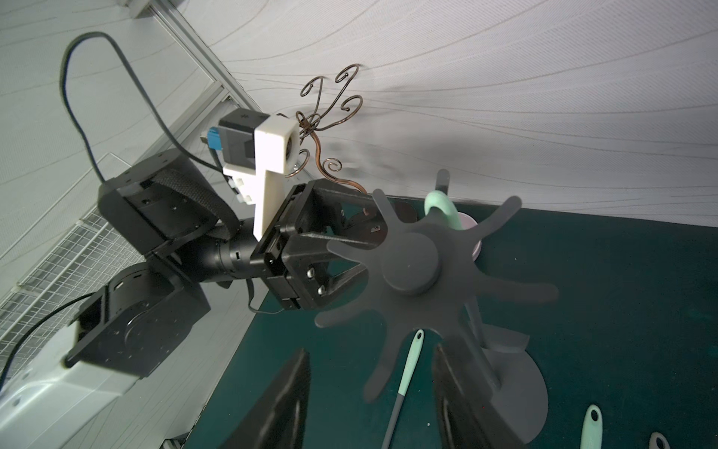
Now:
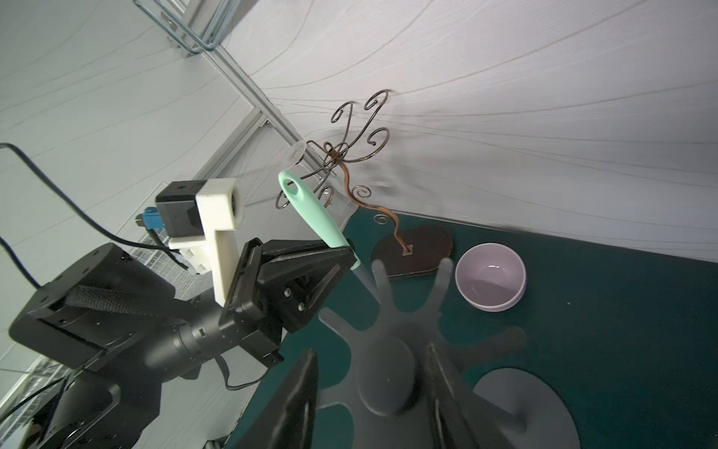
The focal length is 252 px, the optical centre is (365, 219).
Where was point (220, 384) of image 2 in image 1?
[181, 378]
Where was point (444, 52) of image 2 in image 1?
[410, 28]
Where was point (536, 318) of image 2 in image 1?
[490, 275]
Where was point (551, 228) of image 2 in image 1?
[500, 198]
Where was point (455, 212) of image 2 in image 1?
[418, 190]
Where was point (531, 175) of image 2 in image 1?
[484, 148]
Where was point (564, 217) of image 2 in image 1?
[510, 187]
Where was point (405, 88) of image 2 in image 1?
[374, 63]
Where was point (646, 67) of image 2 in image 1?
[570, 46]
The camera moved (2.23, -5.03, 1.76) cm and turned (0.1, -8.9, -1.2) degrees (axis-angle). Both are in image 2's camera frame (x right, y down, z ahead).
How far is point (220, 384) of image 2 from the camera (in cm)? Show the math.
In image 1: (181, 378)
Lens distortion: small, but non-square pixels can throw off triangulation
Estimated depth ≈ 66.6 cm
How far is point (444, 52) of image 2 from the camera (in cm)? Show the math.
In image 1: (410, 28)
Lens distortion: small, but non-square pixels can throw off triangulation
Estimated depth ≈ 33.0 cm
